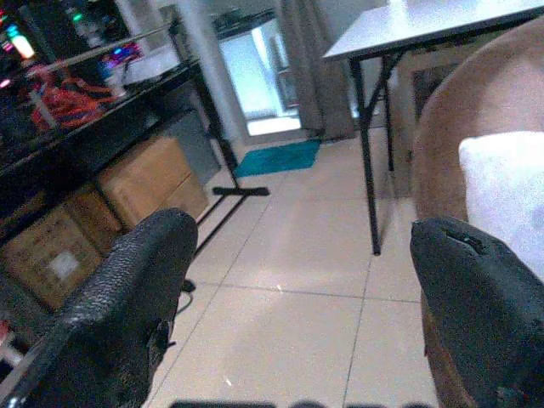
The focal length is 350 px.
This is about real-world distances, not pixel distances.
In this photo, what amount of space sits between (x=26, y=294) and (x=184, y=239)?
1.267m

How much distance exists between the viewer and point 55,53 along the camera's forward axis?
1.152 metres

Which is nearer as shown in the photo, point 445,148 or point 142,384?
point 142,384

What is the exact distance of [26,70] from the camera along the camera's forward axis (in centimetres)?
103.8

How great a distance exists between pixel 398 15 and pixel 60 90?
3.491 feet

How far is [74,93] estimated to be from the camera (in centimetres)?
108.7

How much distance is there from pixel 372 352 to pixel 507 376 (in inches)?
38.62

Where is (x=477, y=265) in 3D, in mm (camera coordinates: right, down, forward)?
(42, 13, 74)

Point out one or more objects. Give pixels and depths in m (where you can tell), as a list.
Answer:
- blue mat (276, 160)
- pillow (506, 191): 0.365 m

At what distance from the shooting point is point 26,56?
1.150 metres

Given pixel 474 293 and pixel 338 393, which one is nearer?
pixel 474 293

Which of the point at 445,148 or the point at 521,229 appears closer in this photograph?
the point at 521,229

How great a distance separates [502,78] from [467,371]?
62.7 cm

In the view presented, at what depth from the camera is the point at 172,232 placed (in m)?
0.084

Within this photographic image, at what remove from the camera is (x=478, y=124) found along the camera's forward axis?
1.697 ft

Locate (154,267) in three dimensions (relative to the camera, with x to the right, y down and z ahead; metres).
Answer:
(-0.025, 0.013, 0.071)

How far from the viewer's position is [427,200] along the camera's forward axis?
0.495 m

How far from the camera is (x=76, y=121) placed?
3.693 ft
